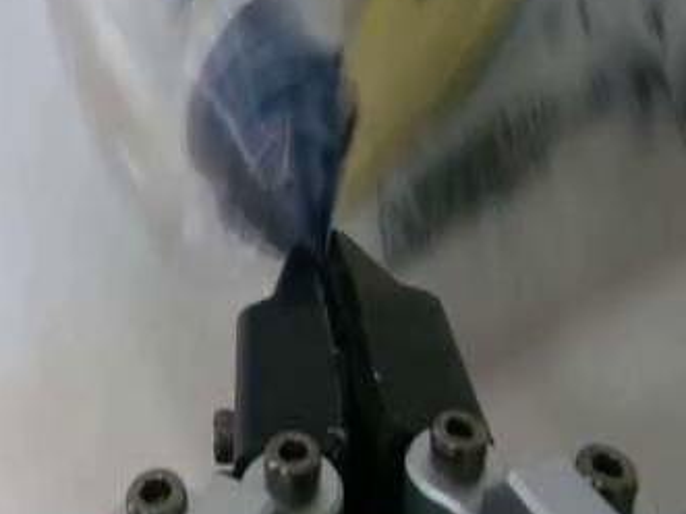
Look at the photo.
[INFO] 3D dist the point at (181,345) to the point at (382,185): 23 cm.
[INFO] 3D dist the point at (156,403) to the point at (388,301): 51 cm.
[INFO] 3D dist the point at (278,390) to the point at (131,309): 50 cm.
